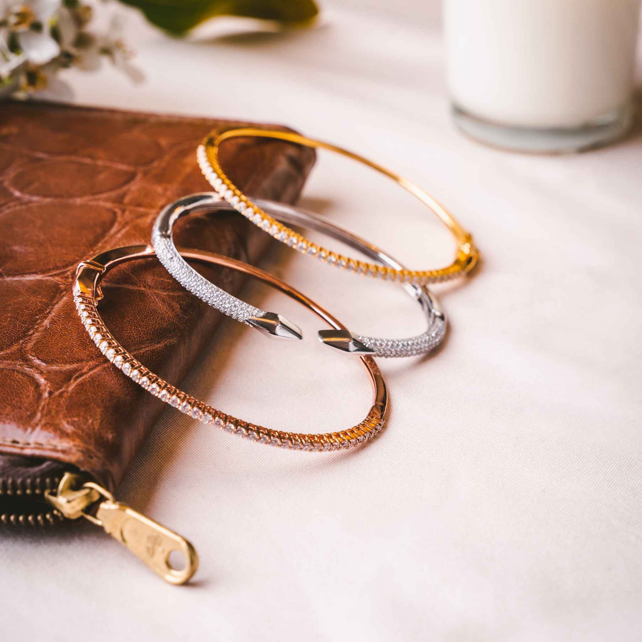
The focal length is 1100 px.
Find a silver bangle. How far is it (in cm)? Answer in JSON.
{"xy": [272, 318], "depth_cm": 20.9}
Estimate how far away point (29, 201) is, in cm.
24.1
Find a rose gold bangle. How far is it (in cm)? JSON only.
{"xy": [189, 402], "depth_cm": 19.1}
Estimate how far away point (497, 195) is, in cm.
28.9
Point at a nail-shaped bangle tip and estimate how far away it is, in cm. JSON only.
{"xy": [344, 341], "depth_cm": 20.9}
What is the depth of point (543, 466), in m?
0.201
